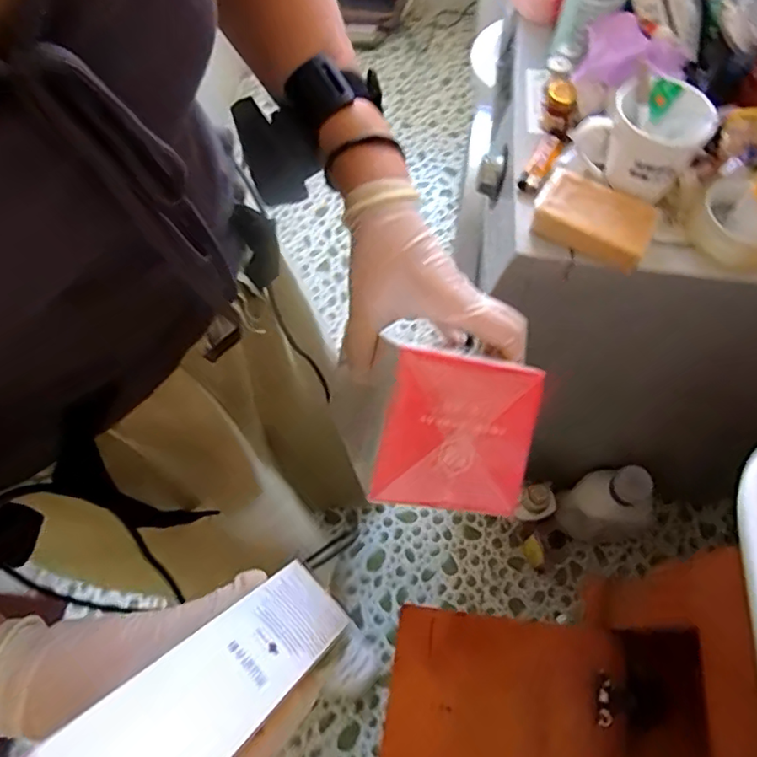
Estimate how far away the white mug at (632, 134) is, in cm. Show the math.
Endpoints: (686, 82), (604, 182)
Actual size ~ 11.7 cm
Apparent size = sqrt((686 - 604)**2 + (182 - 82)**2) = 129 px
Focal length ~ 560 px
Depth = focal length * actual size / apparent size = 560 * 11.7 / 129 = 50.8 cm
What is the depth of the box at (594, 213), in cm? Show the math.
Endpoints: (536, 197), (649, 243)
Actual size ~ 11.3 cm
Apparent size = sqrt((649 - 536)**2 + (243 - 197)**2) = 122 px
Depth = focal length * actual size / apparent size = 560 * 11.3 / 122 = 51.9 cm
